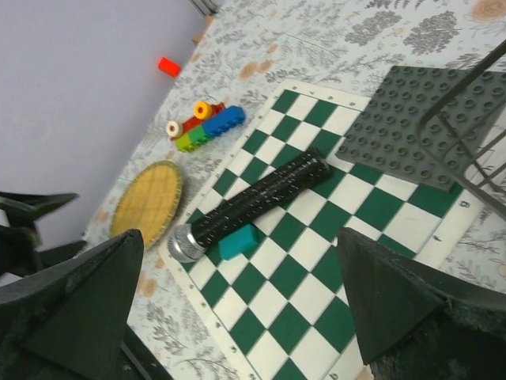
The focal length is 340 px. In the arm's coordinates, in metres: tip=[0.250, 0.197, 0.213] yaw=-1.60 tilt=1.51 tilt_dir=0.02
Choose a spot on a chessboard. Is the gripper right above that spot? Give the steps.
Chessboard: pixel (266, 296)
Where the gripper would land: (393, 329)
Error right in the image ~ -0.125 m
Error up in the image ~ 0.053 m
Image right, in the arm's axes = (cos(yaw), sin(yaw)) = (cos(-1.60), sin(-1.60)) = (-0.029, -1.000)
Image up, in the arm's axes = (-sin(yaw), cos(yaw)) = (1.000, -0.029)
Move = error right * image right + error up * image up = -0.125 * (-0.029, -1.000) + 0.053 * (1.000, -0.029) = (0.057, 0.123) m
New position = tip + move = (0.250, 0.197) + (0.057, 0.123) = (0.307, 0.320) m
Length of the move = sqrt(0.057**2 + 0.123**2) = 0.136 m
Lined up (within 0.02 m)? 0.136 >= 0.02, so no
